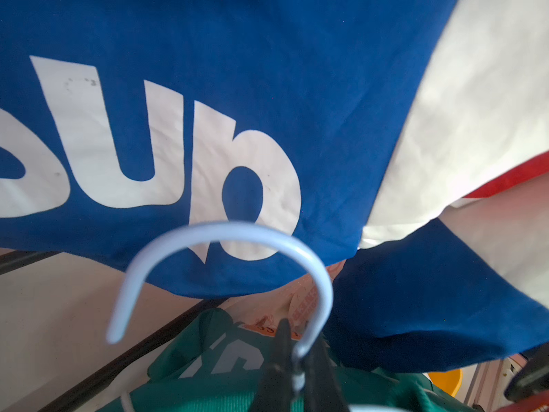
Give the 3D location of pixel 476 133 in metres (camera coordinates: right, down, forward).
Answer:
(0.075, -0.025, 0.079)

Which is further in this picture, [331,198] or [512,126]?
[331,198]

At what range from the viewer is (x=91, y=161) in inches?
5.55

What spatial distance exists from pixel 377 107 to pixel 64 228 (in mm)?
204

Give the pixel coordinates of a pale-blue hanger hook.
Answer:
(219, 230)

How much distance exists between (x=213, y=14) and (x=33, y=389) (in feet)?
1.209

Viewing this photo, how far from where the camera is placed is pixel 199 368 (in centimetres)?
22.3

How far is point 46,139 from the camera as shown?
129mm

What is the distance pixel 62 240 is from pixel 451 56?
240 millimetres

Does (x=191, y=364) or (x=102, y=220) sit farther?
(x=191, y=364)

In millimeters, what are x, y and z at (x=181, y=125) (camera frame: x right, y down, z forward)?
(-50, -41, 129)

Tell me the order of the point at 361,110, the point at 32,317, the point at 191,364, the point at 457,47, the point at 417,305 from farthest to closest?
the point at 32,317, the point at 191,364, the point at 417,305, the point at 361,110, the point at 457,47

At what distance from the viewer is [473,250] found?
0.125m

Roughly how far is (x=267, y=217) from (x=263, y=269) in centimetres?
4.5

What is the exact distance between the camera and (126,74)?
0.116 m

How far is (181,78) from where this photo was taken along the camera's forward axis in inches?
4.44

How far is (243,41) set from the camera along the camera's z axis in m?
0.094

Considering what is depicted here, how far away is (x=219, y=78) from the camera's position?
0.107m
